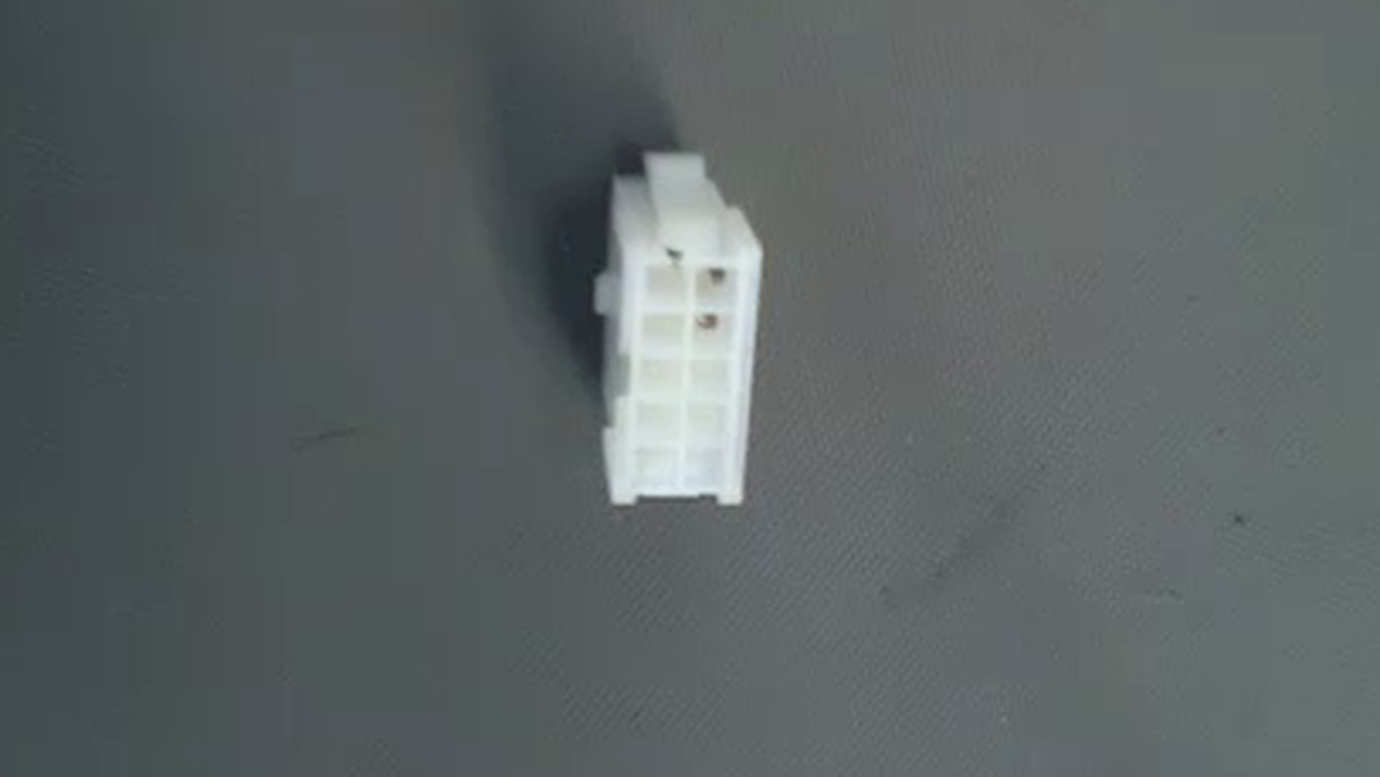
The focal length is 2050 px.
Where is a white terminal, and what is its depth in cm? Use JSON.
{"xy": [683, 340], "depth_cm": 17.9}
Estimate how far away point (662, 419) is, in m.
0.180
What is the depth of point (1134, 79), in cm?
19.3
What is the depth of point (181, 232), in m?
0.193
